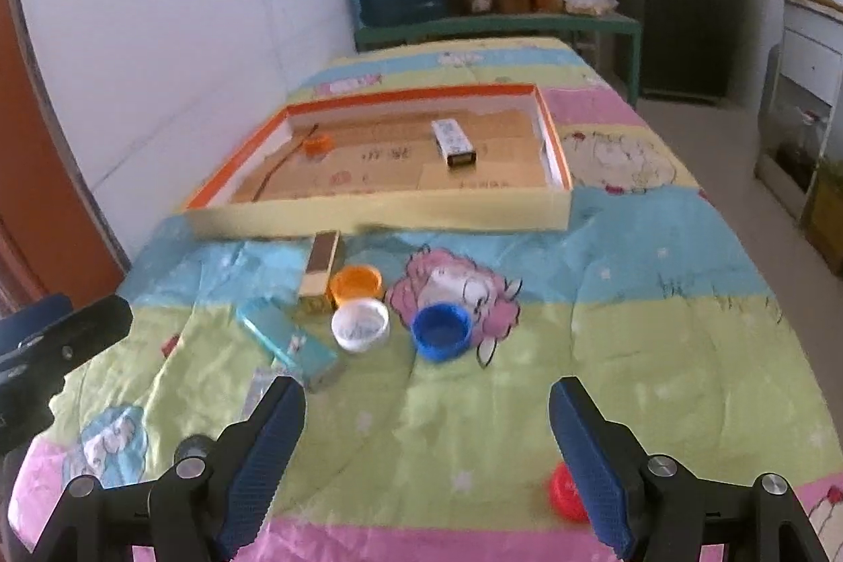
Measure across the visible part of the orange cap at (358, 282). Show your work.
Real span ≈ 3.3 cm
Opposite edges: (327, 290), (381, 278)
Span in the image = √((381 − 327)² + (290 − 278)²) = 55 px
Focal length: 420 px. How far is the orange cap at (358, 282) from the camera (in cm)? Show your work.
Distance from the camera = focal length × real span ÷ span in the image = 420 × 3.3 ÷ 55 = 25.2 cm
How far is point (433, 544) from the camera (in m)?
0.14
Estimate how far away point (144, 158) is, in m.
0.33
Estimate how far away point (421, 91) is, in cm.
43.4
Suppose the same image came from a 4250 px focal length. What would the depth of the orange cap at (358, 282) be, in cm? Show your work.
Distance from the camera = focal length × real span ÷ span in the image = 4250 × 3.3 ÷ 55 = 255.0 cm
